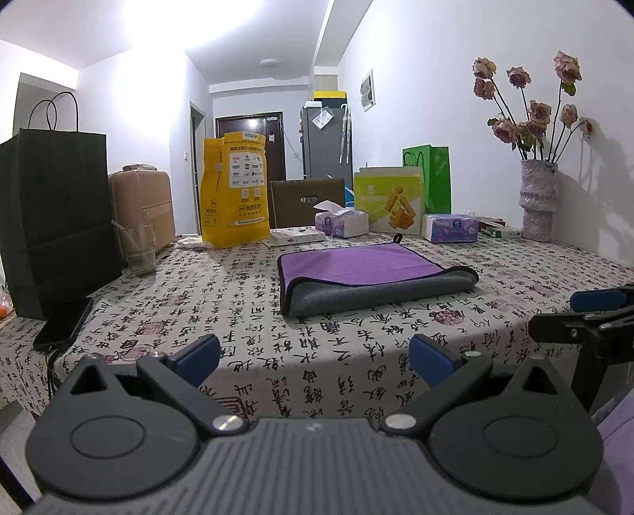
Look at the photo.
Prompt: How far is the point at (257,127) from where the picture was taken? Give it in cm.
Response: about 469.1 centimetres

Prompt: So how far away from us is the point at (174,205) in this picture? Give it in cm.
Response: about 286.2 centimetres

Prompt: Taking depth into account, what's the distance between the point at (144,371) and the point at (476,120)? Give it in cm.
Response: about 140.8 centimetres

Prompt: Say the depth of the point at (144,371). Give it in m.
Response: about 0.077 metres

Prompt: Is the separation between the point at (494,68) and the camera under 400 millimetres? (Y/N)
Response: N

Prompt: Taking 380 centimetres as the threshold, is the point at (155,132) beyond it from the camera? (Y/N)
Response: N

